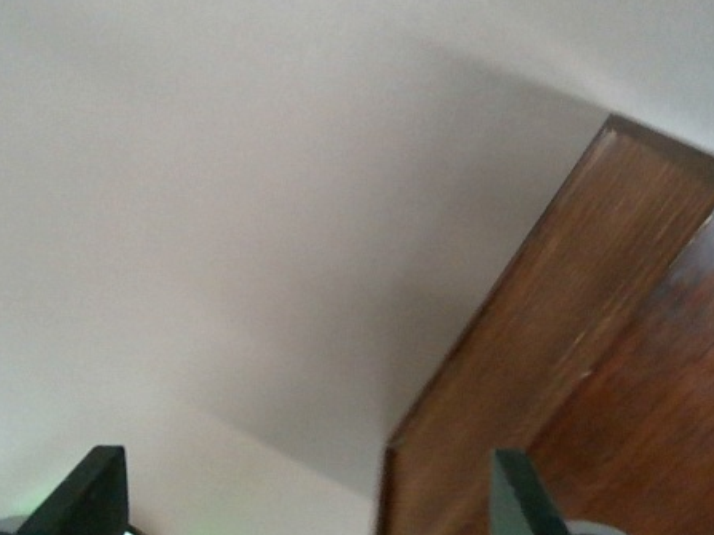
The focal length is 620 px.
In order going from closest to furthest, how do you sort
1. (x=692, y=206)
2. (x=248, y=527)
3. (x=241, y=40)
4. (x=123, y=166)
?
(x=692, y=206)
(x=241, y=40)
(x=123, y=166)
(x=248, y=527)

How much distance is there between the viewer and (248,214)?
0.52m

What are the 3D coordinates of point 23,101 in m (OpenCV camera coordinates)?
(-0.279, -0.139, 0.504)

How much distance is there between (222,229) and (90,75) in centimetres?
16.3

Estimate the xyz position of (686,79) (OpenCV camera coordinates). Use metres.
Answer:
(0.236, -0.135, 0.440)

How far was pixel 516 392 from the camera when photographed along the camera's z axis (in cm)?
36.6

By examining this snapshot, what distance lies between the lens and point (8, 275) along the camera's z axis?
0.56 m

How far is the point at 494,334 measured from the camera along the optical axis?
1.492 ft

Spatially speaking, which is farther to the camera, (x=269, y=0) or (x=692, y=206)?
(x=269, y=0)

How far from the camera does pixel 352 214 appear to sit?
0.51 meters

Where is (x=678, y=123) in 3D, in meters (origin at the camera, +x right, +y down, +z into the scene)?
(0.235, -0.106, 0.451)

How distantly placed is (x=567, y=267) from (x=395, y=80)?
19.1 centimetres

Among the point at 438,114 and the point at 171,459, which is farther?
the point at 171,459

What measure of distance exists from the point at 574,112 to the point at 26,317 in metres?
0.51

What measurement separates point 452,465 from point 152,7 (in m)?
0.40

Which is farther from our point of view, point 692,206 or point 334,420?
point 334,420

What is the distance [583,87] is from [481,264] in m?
0.15

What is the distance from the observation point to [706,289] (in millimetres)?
278

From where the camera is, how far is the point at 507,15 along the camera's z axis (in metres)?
0.44

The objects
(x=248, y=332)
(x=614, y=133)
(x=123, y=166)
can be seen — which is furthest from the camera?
(x=248, y=332)

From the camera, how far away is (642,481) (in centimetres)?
31.4

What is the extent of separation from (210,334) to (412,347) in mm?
182

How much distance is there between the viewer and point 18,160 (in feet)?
1.72
